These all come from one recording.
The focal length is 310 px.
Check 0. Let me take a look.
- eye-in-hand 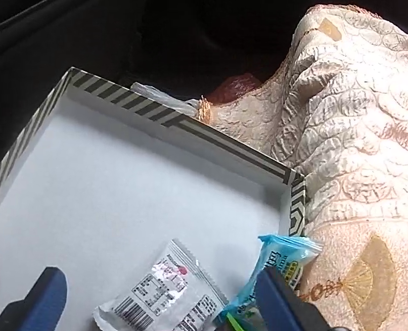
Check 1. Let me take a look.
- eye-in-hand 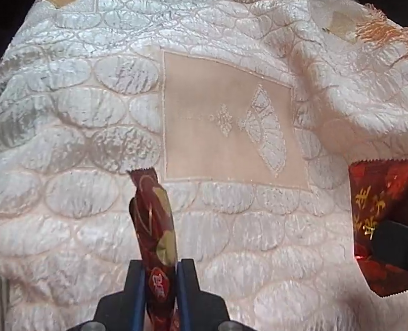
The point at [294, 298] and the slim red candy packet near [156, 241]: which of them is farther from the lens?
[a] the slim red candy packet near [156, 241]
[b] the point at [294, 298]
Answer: b
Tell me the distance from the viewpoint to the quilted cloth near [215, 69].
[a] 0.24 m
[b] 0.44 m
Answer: a
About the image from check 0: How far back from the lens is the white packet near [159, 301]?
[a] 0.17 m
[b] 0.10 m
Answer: a
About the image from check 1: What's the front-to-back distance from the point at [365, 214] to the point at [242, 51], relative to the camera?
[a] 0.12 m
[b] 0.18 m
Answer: a
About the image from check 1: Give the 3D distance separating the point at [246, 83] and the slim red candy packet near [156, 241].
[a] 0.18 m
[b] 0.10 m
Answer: a
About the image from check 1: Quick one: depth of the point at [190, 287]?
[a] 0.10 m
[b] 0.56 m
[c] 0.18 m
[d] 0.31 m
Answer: a
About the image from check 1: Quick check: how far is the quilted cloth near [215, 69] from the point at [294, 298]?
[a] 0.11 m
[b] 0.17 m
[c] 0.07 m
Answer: b
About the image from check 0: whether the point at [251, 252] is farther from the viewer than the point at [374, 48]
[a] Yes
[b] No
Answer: b
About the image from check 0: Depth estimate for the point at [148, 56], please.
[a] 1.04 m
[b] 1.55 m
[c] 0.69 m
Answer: c
